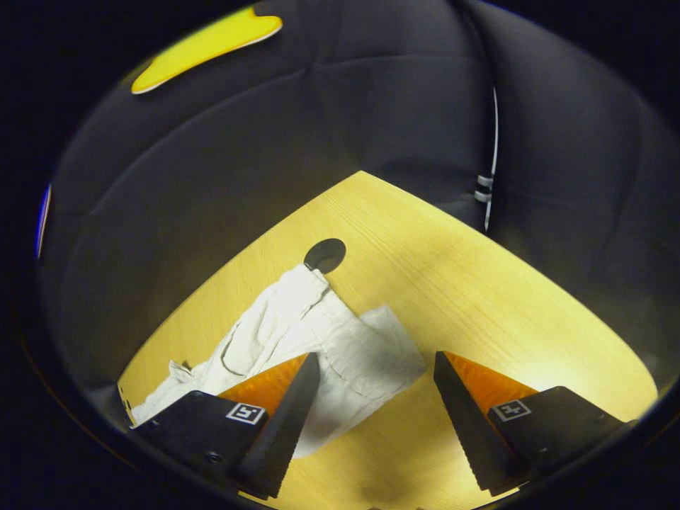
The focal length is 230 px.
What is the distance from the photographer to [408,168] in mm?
374

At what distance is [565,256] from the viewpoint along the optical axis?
0.284 m

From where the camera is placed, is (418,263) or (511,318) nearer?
(511,318)

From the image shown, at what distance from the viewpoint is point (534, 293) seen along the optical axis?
136mm

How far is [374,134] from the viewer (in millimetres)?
314

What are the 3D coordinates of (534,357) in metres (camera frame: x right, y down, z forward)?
(0.142, 0.088, 0.106)

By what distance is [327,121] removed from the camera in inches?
10.51

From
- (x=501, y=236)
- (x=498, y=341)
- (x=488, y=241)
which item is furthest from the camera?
(x=501, y=236)

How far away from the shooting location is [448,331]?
155 mm

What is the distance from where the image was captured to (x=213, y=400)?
6.9 cm

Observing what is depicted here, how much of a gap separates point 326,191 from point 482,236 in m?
0.257

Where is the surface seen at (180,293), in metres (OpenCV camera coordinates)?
(-0.290, 0.074, 0.331)

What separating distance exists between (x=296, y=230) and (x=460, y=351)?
0.269 metres

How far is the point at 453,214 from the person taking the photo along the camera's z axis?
1.491 ft

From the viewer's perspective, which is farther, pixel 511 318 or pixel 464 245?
pixel 464 245

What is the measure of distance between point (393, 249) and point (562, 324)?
0.187 metres

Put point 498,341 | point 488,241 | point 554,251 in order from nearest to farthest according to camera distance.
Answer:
1. point 498,341
2. point 488,241
3. point 554,251

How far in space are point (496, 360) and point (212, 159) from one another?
36.6 centimetres

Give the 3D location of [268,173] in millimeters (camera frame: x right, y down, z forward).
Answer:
(-102, -126, 288)

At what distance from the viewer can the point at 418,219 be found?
0.811 feet

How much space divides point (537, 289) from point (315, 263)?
23.3 cm

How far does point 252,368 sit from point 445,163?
0.467 m

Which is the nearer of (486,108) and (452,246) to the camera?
(452,246)
